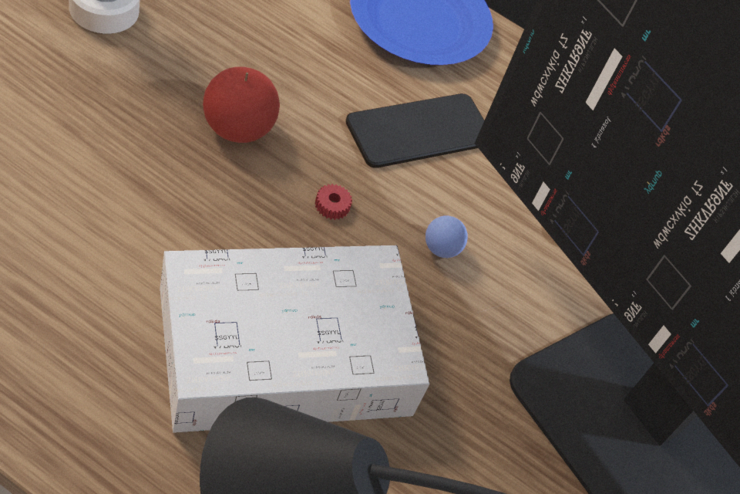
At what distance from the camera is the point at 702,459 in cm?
106.7

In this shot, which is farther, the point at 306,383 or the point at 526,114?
the point at 526,114

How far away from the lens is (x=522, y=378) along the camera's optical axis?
1.078 m

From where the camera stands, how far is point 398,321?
102.2 centimetres

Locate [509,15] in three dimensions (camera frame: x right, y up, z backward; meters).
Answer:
(0.227, 0.376, -1.830)

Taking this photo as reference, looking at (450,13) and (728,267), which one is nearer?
(728,267)

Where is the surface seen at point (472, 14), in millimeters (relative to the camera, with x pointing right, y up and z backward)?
(124, 281, -1366)

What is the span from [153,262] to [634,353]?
48.1 cm

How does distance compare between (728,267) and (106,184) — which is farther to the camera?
(106,184)

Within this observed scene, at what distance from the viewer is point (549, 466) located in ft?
3.411

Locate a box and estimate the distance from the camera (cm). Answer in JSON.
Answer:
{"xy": [290, 333], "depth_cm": 99.0}

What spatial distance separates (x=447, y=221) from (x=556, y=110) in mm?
179

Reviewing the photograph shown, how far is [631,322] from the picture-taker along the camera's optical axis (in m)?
1.021

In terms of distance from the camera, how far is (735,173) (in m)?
0.858

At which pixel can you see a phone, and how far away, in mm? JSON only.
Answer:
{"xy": [415, 130], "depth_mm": 1240}

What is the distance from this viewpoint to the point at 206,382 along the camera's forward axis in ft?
3.100

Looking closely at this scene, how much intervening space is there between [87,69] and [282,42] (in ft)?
0.730

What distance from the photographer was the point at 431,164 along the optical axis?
1.226m

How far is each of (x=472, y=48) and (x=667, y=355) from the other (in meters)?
0.487
